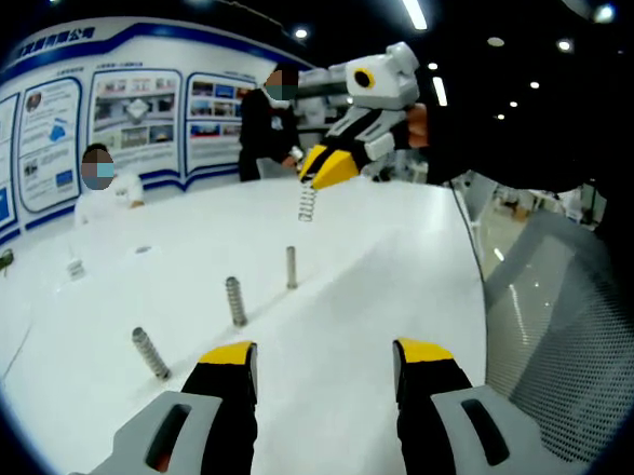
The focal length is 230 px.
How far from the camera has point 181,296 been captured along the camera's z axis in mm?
267

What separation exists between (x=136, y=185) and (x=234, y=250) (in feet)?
3.461

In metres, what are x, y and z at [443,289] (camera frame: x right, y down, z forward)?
(0.184, 0.077, 0.293)

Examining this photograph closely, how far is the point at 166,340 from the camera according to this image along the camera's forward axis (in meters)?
0.190

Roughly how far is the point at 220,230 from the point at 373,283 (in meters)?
0.373

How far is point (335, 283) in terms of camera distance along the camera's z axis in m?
0.318

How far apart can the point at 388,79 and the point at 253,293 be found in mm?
303

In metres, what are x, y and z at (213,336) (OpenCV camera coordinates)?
(-0.110, 0.105, 0.209)

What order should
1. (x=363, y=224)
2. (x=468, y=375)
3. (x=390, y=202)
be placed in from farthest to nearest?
(x=390, y=202) > (x=363, y=224) > (x=468, y=375)

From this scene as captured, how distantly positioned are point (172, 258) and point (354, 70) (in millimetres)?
418

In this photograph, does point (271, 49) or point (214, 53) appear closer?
point (214, 53)

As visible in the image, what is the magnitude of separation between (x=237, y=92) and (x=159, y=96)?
36.94 inches

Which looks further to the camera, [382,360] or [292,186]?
[292,186]

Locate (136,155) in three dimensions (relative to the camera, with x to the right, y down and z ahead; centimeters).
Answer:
(-158.2, -70.7, 145.1)

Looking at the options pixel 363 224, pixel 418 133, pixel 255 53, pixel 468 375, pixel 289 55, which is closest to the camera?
pixel 468 375

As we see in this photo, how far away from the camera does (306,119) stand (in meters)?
2.540

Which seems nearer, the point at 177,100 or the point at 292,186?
the point at 292,186

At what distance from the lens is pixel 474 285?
0.296 m

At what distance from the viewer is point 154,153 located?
1603mm

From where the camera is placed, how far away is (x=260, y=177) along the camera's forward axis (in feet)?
4.657

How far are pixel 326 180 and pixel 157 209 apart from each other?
0.798 meters

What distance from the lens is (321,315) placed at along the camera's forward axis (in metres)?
0.253

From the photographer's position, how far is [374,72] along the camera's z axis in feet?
0.626
